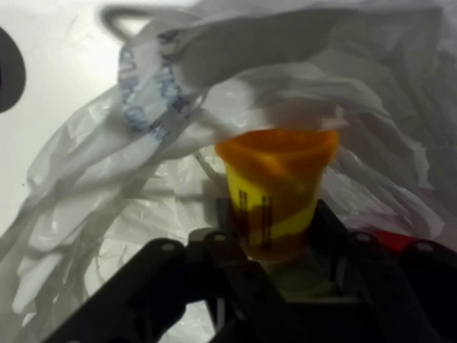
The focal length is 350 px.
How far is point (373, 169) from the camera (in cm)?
16.9
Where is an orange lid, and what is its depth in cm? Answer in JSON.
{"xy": [276, 158], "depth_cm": 12.6}
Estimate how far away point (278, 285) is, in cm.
17.5
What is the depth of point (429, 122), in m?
0.159
